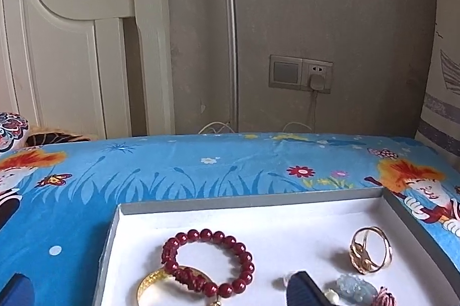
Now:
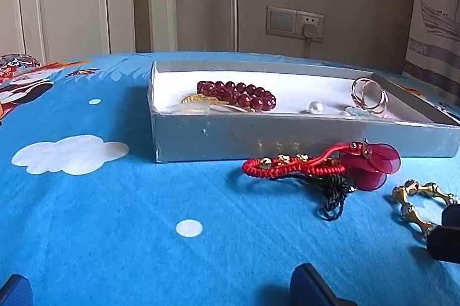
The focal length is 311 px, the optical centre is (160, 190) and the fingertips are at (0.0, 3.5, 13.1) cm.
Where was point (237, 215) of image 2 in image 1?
out of view
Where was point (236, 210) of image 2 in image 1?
out of view
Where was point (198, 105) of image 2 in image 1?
[155, 297]
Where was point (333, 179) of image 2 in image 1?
out of view
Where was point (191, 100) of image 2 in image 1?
[149, 284]
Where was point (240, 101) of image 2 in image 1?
[205, 290]
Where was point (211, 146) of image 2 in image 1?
out of view
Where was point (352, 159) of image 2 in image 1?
out of view
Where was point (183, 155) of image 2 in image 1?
out of view
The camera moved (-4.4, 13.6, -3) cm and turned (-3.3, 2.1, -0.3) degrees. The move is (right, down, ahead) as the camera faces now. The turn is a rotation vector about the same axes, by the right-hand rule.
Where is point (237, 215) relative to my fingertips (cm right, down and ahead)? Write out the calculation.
In image 1: out of view, so can't triangulate
Estimated depth ~ 15.4 cm
Right of the camera = (x - centre x) * depth / focal length = (237 - 160) * 15.4 / 311 = 3.8 cm
Down from the camera = (y - centre y) * depth / focal length = (215 - 190) * 15.4 / 311 = 1.2 cm
Offset = (right, down, depth) - fingertips = (3.8, 1.2, 15.4) - (0.0, 3.5, 13.1) = (3.8, -2.3, 2.3) cm
Between the fingers? no
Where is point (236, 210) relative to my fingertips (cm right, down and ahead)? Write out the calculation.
In image 1: out of view, so can't triangulate
Estimated depth ~ 15.8 cm
Right of the camera = (x - centre x) * depth / focal length = (236 - 160) * 15.8 / 311 = 3.9 cm
Down from the camera = (y - centre y) * depth / focal length = (210 - 190) * 15.8 / 311 = 1.0 cm
Offset = (right, down, depth) - fingertips = (3.9, 1.0, 15.8) - (0.0, 3.5, 13.1) = (3.9, -2.5, 2.7) cm
Between the fingers? no
